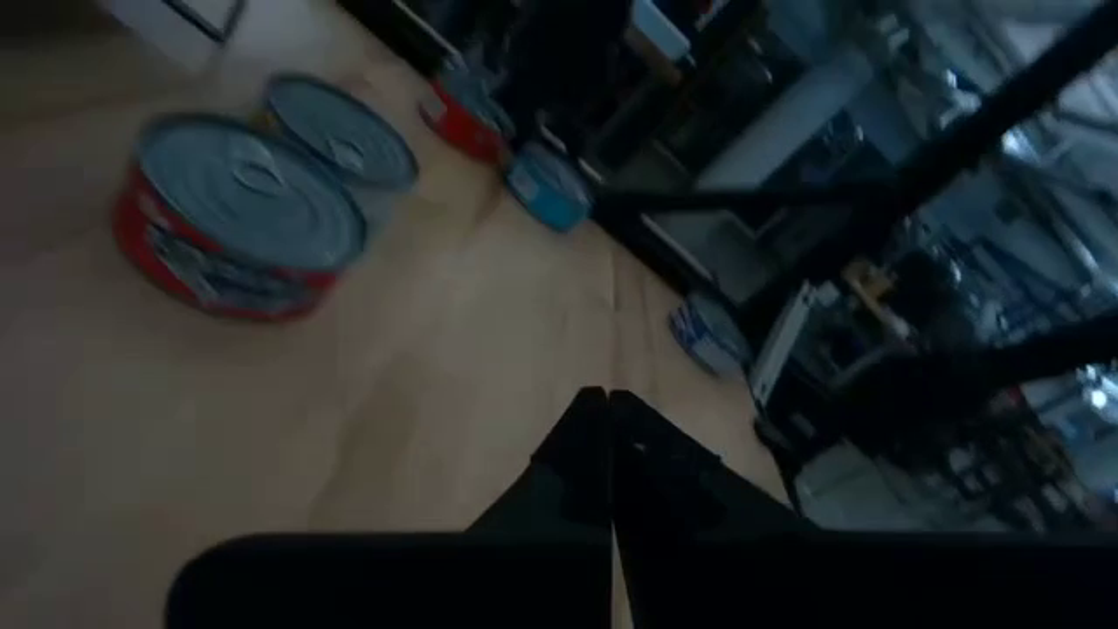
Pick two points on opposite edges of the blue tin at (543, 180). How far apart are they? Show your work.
Physical size ≈ 7.8 cm
Edges: (518, 155), (581, 218)
Size in the image = √((581 − 518)² + (218 − 155)²) = 89 px
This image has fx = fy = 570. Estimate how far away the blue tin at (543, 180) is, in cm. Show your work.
Distance = focal length × physical size / size in the image = 570 × 7.8 / 89 = 50.0 cm
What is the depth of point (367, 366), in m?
0.241
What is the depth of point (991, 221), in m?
3.673
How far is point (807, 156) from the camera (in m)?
3.707
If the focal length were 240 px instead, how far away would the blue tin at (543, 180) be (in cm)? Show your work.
Distance = focal length × physical size / size in the image = 240 × 7.8 / 89 = 21.0 cm
